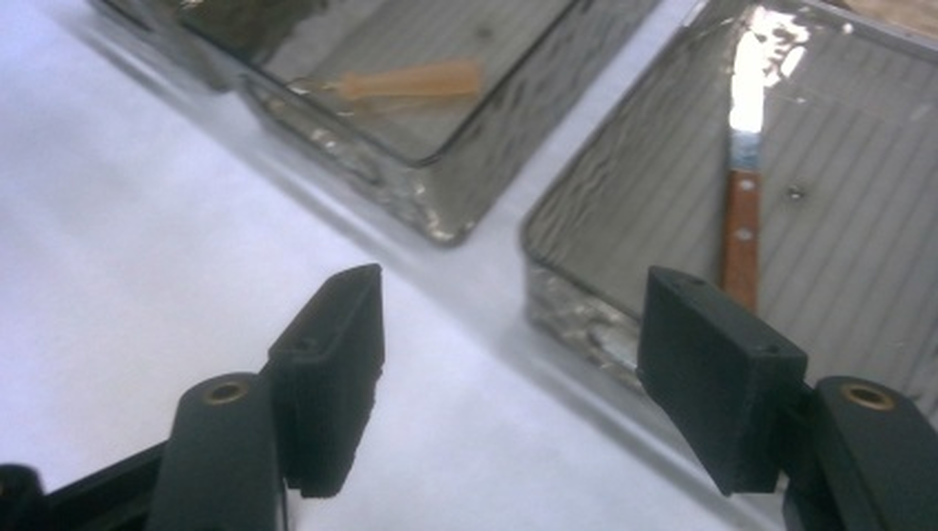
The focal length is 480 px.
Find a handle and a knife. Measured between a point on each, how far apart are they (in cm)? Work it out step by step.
Handle: at (450, 78), depth ≈ 26.3 cm
Knife: at (746, 85), depth ≈ 26.0 cm
Offset in the image plane ≈ 16.2 cm
Depth offset = 26.3 − 26.0 = 0.3 cm
Distance = √(offset in the image plane² + depth offset²) = √(16.2² + 0.3²) = 16.2 cm
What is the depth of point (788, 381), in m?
0.068
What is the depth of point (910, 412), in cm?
6.1
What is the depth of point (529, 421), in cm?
20.8
